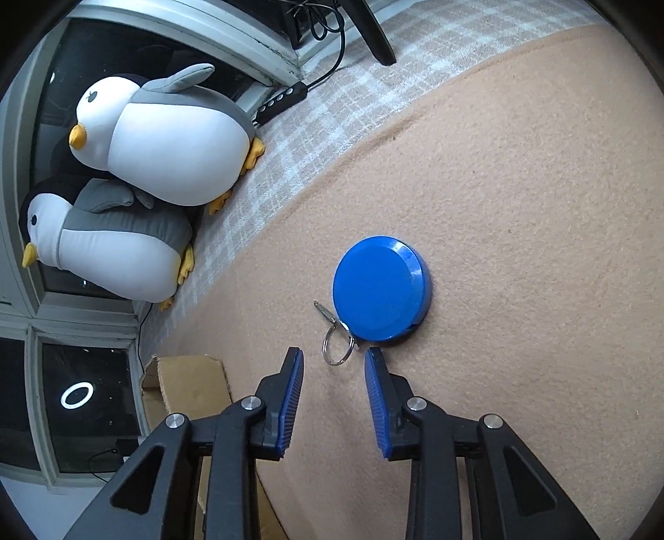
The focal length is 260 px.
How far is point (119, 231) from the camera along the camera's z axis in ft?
0.734

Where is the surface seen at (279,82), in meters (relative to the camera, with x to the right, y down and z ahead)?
(-0.060, -0.228, 0.211)

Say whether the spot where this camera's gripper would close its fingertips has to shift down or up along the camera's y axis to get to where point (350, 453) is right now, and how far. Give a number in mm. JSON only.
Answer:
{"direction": "down", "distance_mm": 62}

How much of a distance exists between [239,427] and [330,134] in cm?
19.0

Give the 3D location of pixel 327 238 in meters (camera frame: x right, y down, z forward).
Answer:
(-0.004, -0.031, 0.157)

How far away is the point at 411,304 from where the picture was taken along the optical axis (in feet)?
0.352

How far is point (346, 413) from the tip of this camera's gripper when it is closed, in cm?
3.6

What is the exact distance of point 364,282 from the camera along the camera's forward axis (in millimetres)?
122

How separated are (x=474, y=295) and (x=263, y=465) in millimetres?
209

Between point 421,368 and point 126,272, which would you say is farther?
point 126,272

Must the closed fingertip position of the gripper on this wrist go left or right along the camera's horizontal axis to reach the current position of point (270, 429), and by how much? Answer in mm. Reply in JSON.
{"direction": "left", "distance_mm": 20}

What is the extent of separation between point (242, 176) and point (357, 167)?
152 mm

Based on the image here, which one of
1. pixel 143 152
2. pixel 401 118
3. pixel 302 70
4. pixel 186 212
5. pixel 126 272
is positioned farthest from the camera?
pixel 186 212

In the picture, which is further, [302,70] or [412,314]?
[302,70]

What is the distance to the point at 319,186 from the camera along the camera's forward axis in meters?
0.165

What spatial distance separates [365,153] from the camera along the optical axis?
0.145 metres

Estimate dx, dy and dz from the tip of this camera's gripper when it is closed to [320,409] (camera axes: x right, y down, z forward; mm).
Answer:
(-9, 38, 18)

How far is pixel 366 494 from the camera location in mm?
119

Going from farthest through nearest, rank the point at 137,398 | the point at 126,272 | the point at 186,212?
1. the point at 137,398
2. the point at 186,212
3. the point at 126,272

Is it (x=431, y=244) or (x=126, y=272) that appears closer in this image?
(x=431, y=244)

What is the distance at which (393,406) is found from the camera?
0.077m

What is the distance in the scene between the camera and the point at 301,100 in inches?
7.88

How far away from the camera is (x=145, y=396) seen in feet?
0.840

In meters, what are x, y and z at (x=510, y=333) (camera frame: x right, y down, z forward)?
(0.075, 0.019, 0.089)

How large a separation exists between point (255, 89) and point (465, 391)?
0.350 metres

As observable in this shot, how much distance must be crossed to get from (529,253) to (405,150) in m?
0.088

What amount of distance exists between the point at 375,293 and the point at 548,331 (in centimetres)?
8.2
